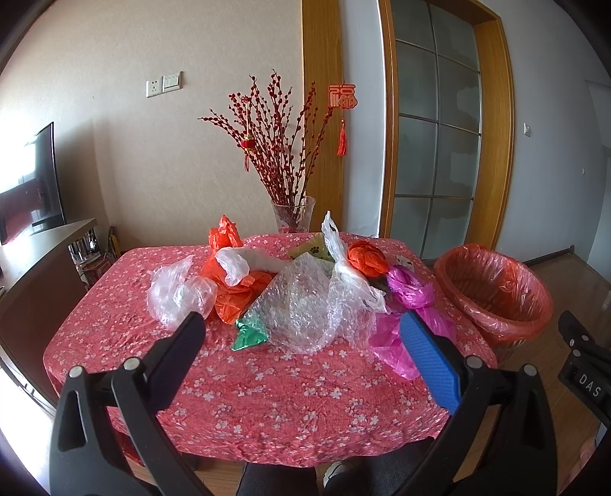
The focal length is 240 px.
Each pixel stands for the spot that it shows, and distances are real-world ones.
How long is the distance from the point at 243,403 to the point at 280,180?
584 mm

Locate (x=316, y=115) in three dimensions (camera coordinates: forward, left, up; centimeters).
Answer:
(82.9, -4.9, 53.5)

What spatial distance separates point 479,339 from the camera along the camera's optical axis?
0.807 ft

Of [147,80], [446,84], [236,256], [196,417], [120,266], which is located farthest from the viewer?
[446,84]

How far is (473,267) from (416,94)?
1200mm

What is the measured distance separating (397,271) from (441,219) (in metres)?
1.500

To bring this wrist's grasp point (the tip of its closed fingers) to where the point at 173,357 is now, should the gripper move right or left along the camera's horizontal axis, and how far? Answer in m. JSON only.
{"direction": "left", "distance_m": 0.050}

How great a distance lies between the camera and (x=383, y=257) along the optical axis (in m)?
0.324

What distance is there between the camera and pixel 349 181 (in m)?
0.994

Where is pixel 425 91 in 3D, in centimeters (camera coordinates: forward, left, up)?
(106.9, -75.5, 98.0)

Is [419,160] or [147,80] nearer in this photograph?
[147,80]

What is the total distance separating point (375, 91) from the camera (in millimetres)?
813

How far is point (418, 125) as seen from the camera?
3.865 ft

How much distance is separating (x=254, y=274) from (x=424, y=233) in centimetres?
153.2

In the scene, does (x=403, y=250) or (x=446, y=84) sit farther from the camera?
(x=446, y=84)

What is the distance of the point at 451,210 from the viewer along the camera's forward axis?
4.831 ft

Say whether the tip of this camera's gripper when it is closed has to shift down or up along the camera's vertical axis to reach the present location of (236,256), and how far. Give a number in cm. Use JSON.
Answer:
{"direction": "up", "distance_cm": 2.4}

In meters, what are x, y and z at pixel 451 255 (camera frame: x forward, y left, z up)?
(0.434, -0.320, -0.014)

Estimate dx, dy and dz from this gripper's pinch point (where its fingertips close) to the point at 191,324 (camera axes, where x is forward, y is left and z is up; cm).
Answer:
(-3.8, 5.0, 0.2)

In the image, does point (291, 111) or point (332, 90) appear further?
point (291, 111)

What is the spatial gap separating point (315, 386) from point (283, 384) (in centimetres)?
3.4

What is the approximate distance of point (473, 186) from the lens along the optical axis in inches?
54.93

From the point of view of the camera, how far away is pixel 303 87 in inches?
30.87

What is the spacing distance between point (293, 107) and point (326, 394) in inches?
37.26

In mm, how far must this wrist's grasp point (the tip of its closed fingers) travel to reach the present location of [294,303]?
160

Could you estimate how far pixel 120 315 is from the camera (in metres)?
0.287

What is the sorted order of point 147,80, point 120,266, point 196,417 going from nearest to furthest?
point 196,417, point 120,266, point 147,80
